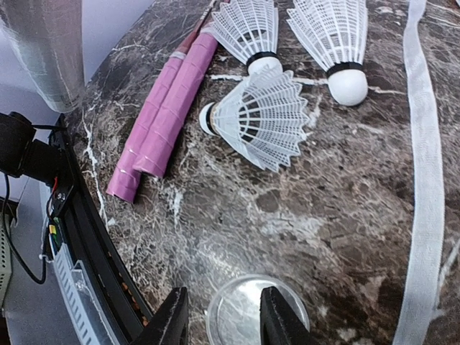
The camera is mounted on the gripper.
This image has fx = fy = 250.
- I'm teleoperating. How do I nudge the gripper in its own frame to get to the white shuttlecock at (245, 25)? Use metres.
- right by 0.016 m, up by 0.119 m, forward by 0.141 m
